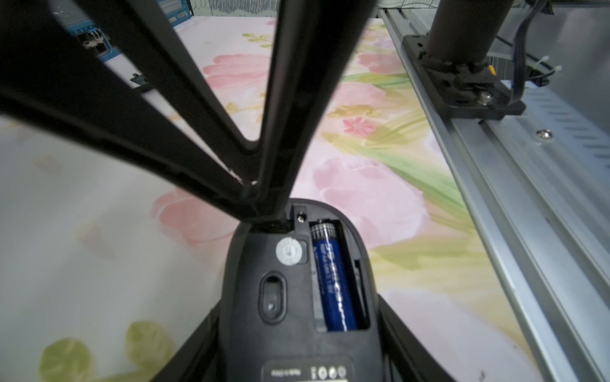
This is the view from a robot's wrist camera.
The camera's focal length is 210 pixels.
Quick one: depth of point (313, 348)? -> Around 0.061 meters.
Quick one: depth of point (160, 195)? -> Around 0.142 meters.
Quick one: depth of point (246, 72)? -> Around 0.270 meters.
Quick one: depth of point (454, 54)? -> Around 0.215 meters.
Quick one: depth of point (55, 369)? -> Around 0.085 meters.
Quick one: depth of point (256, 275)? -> Around 0.072 meters.
